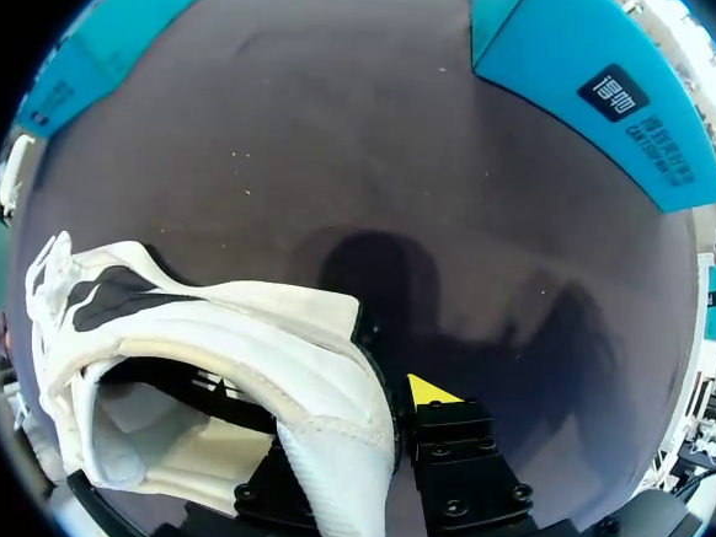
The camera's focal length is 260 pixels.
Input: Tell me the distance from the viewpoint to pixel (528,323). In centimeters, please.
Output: 14.6 cm
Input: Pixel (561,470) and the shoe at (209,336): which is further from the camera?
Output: pixel (561,470)
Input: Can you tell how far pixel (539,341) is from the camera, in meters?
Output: 0.146 m
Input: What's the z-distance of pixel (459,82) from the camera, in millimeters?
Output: 155 mm
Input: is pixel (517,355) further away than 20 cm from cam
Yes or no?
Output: no
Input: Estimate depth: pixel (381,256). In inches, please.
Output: 5.7 in
